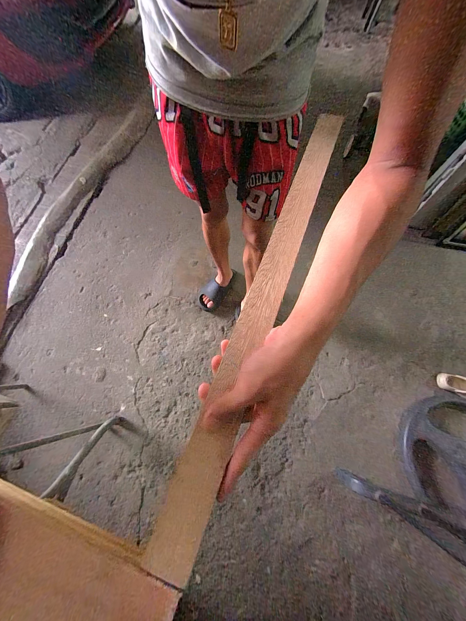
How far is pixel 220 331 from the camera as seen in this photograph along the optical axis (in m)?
1.062

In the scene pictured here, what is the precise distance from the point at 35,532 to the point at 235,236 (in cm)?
111.5

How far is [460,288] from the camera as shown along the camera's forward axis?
117.4 centimetres

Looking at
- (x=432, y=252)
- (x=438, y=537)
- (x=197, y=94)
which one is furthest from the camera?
(x=432, y=252)

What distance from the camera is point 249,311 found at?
24.0 cm

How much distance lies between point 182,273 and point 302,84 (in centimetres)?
89.7

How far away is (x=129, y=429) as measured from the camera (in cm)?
91.9

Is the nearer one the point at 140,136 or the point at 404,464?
the point at 404,464

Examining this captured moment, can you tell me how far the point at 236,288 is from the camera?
1145mm

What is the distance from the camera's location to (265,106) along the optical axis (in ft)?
1.309

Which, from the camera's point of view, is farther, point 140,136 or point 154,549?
point 140,136

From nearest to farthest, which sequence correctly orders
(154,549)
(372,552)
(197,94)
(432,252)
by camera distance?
(154,549)
(197,94)
(372,552)
(432,252)

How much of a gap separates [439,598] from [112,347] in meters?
1.399

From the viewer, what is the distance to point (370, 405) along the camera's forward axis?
3.147ft

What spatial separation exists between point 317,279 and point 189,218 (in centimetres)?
124.7

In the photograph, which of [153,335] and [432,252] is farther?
[432,252]

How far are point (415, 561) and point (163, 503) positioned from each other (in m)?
0.845

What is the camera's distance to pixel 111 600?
159 mm

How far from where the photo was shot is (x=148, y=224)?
4.329ft

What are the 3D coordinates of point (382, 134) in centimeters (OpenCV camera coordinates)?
(14.6, -17.3, 21.5)

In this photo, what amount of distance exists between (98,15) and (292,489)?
2.976 metres

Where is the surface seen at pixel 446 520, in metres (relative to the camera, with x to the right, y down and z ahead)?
(0.688, 0.676, 0.706)

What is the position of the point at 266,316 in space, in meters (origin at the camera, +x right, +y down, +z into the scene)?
(0.037, 0.007, 0.238)
